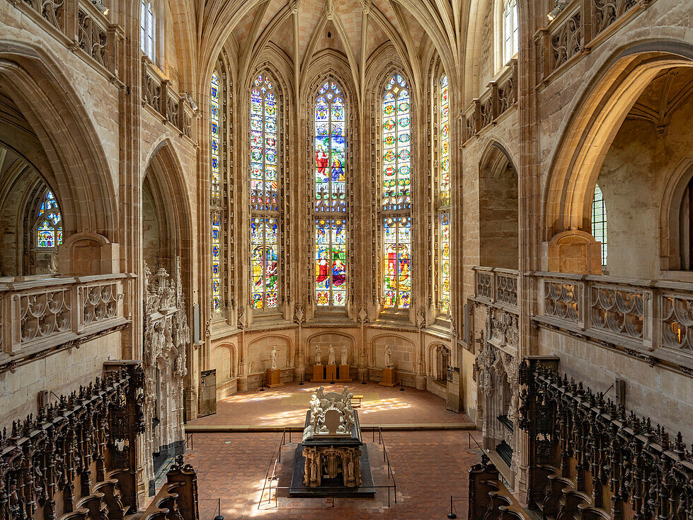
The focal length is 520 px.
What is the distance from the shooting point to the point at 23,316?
261 inches

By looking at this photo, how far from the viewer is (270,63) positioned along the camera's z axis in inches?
804

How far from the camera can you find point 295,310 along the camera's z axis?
819 inches

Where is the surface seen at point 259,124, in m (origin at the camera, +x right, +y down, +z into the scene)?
(-3.42, -5.31, 20.43)

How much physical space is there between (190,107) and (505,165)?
9.05 meters

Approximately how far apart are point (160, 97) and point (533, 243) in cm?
933

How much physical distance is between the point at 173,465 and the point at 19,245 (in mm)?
15088

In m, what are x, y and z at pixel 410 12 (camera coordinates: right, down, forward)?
(2.04, -7.85, 16.63)

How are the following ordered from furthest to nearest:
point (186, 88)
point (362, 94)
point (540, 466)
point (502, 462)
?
point (362, 94), point (186, 88), point (502, 462), point (540, 466)

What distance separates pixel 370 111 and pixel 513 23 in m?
8.73

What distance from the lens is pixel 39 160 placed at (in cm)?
1215

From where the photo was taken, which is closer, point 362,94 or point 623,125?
point 623,125

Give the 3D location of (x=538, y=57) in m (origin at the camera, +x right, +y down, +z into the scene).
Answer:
(3.73, -3.94, 10.25)

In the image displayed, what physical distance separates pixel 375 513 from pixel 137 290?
6.37m

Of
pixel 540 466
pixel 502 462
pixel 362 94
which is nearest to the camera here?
pixel 540 466

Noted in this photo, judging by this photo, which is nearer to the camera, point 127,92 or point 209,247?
point 127,92

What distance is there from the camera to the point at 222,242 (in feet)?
61.7

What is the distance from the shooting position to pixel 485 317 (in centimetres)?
1369

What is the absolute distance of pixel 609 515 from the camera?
286 inches

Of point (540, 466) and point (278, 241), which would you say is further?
point (278, 241)

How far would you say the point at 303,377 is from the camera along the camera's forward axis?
2063 centimetres

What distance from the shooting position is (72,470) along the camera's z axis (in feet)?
23.6

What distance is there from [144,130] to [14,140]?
3.24 metres
